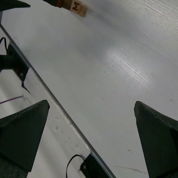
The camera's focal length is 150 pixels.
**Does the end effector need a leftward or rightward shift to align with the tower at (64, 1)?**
Left, that's it.

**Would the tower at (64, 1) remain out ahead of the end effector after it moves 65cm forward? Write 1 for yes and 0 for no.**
0

